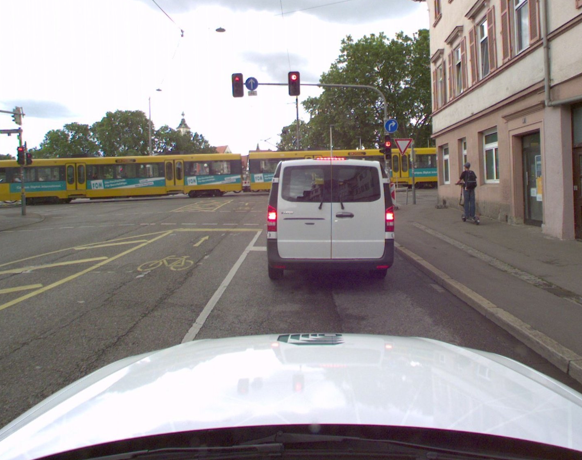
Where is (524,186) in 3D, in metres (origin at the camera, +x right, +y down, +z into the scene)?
(6.64, -1.24, 10.99)

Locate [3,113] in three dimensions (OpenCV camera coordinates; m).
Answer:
(-17.89, -7.26, 24.70)

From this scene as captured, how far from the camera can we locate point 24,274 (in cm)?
695

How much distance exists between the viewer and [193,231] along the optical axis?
11.8 metres

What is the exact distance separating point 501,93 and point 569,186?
13.1 ft

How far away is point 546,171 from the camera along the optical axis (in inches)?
367

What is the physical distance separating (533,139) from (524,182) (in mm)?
1265

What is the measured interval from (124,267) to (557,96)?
9833mm

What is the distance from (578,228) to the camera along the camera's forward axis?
8.75 meters

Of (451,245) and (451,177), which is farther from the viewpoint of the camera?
(451,177)

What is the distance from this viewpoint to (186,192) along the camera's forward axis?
3179 centimetres

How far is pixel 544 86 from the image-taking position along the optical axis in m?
8.88

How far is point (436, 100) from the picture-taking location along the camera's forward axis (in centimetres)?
1784

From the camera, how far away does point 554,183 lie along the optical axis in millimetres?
9032

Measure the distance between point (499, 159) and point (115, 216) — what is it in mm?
14967

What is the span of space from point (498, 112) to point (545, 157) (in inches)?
118

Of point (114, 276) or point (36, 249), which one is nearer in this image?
point (114, 276)

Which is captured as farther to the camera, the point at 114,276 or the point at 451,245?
the point at 451,245

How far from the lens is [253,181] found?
31.9 metres

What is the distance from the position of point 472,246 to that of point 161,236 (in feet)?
25.4

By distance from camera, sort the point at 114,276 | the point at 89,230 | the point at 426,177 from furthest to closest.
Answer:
1. the point at 426,177
2. the point at 89,230
3. the point at 114,276

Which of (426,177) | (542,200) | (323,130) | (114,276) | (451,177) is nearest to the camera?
(114,276)

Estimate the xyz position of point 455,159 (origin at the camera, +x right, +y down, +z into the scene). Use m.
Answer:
(6.81, -2.92, 15.96)
